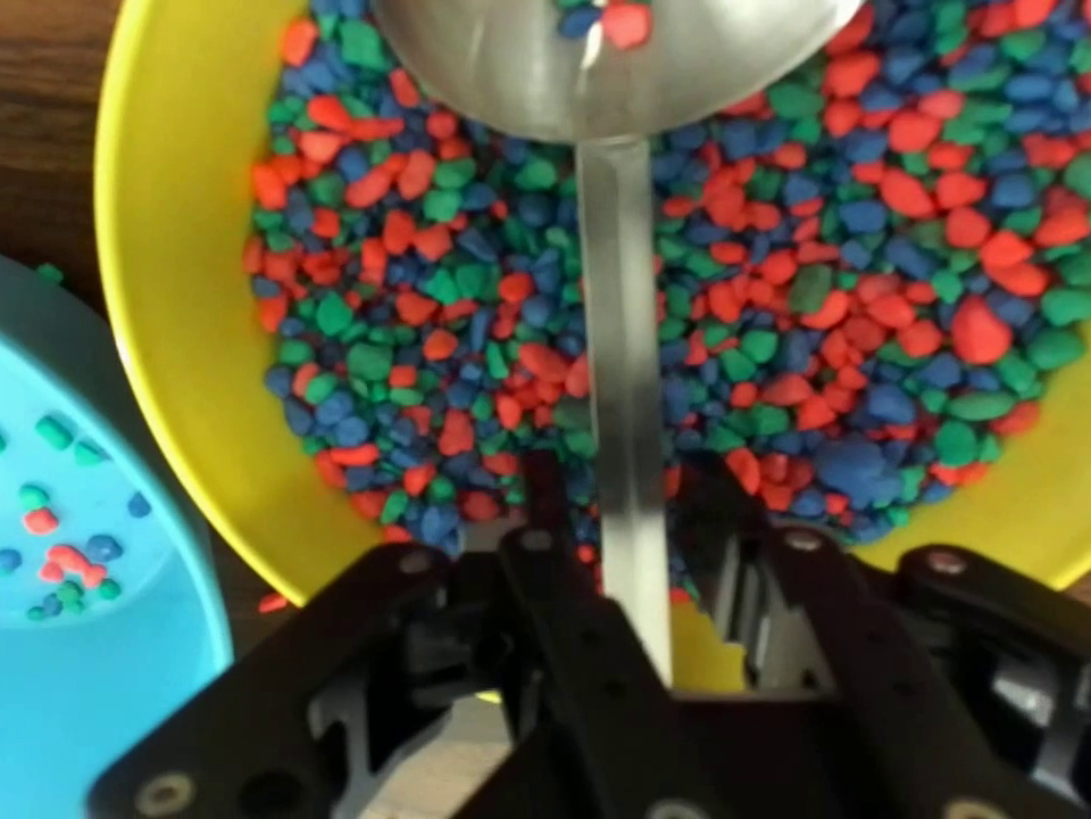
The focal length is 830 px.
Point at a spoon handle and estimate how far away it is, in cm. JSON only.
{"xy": [614, 168], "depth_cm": 13.8}
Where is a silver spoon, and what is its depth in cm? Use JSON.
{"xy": [554, 89], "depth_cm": 13.0}
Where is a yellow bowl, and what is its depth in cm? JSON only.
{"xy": [1089, 473], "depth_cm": 14.4}
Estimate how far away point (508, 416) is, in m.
0.168
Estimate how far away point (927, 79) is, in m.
0.133
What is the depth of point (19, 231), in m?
0.195
